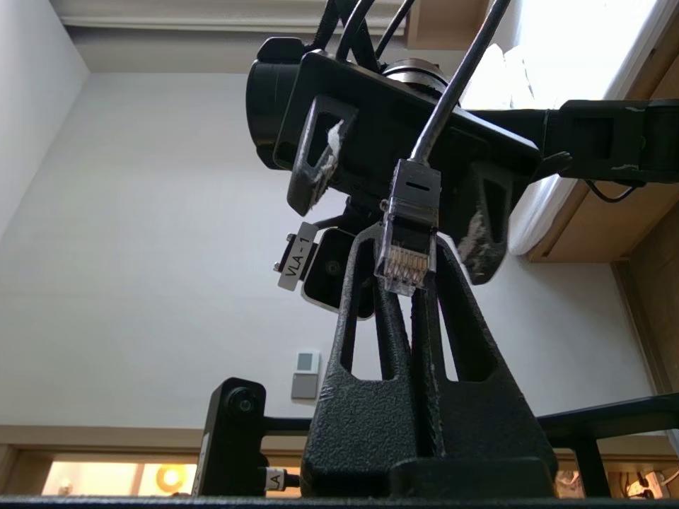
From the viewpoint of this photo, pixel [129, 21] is 235.8 centimeters away.
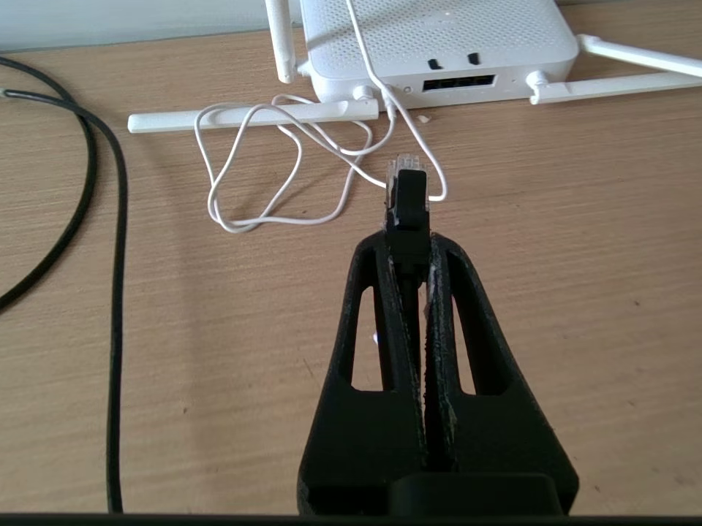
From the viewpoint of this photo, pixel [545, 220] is 31.7 centimeters away.
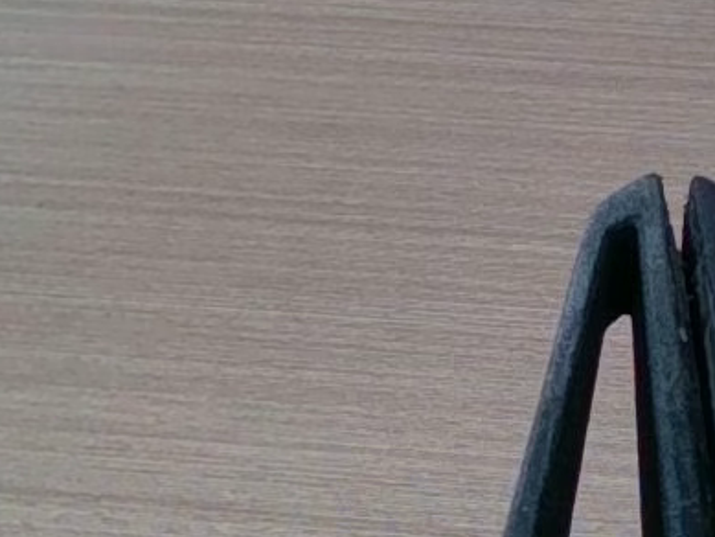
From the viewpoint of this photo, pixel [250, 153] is 28.1 centimeters away.
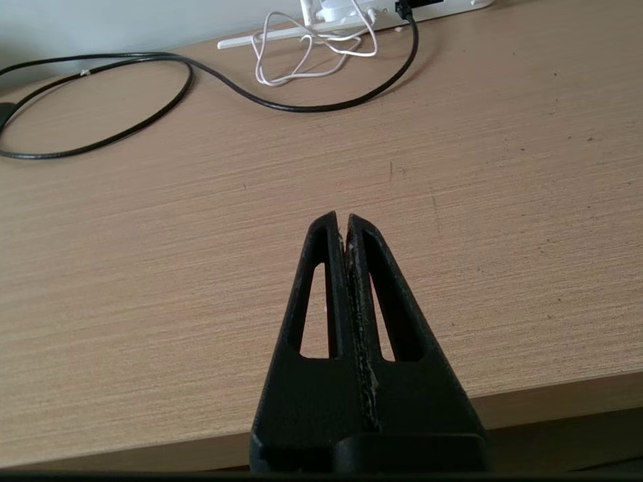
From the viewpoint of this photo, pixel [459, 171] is 31.0 centimeters away.
